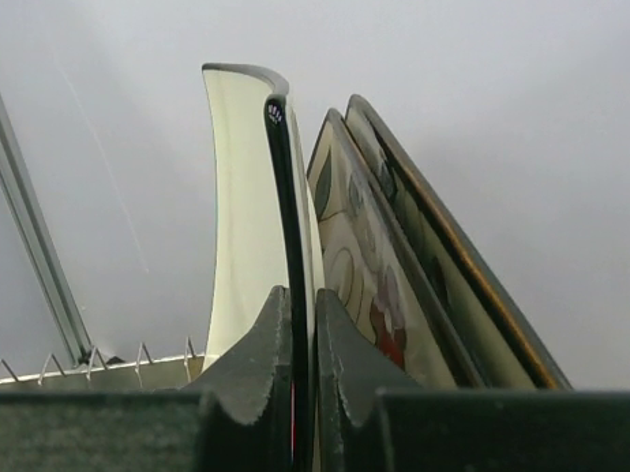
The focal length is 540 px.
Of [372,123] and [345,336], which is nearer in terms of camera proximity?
[345,336]

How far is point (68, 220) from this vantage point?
74.2 cm

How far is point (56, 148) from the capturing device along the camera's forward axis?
26.24 inches

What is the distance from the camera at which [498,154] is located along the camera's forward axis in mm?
367

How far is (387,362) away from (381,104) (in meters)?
0.328

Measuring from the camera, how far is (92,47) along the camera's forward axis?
53.4cm

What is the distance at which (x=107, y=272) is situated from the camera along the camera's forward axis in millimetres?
751

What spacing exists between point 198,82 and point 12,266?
1.623 ft

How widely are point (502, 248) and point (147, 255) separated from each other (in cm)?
44.3

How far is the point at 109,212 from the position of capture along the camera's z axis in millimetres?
671

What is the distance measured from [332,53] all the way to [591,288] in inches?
9.94

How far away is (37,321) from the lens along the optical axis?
2.777ft

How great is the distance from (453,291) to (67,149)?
62.5 centimetres

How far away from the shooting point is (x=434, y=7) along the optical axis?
13.52 inches

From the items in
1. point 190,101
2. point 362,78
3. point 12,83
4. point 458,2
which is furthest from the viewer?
point 12,83

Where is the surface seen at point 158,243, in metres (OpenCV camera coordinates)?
(-0.188, 0.009, 0.642)

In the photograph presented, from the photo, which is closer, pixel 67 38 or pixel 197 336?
pixel 67 38

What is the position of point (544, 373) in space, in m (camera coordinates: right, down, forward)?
(0.047, 0.028, 0.108)

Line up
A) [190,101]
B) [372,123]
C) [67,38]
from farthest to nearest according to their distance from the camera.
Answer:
[67,38], [190,101], [372,123]

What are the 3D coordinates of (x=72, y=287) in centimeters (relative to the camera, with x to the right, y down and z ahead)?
(-38.5, 8.1, 84.4)

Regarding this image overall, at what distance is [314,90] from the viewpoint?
0.421 meters

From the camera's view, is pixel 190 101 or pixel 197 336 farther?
pixel 197 336

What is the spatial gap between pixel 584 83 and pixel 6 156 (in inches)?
27.79
